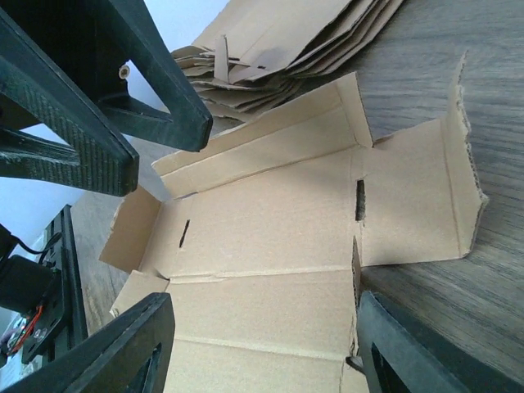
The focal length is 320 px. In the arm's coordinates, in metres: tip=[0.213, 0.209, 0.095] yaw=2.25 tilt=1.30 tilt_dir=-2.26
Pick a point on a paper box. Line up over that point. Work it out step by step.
Paper box: at (291, 201)
Where the gripper would land: (374, 382)
Offset right in the picture ≈ -0.033 m
Offset up in the picture ≈ 0.132 m
Picture right, in the arm's axes = (cos(yaw), sin(yaw)) = (cos(2.25), sin(2.25)) = (-0.628, 0.778)
Picture up, in the arm's axes = (-sin(yaw), cos(yaw)) = (-0.778, -0.628)
Move = offset right * picture right + offset up * picture up = -0.033 * (-0.628, 0.778) + 0.132 * (-0.778, -0.628) = (-0.082, -0.109) m
New position = tip + move = (0.213, 0.209) + (-0.082, -0.109) = (0.131, 0.100) m
Distance to move = sqrt((-0.082)^2 + (-0.109)^2) = 0.136 m
Lined up before moving (within 0.02 m)? 0.136 >= 0.02, so no
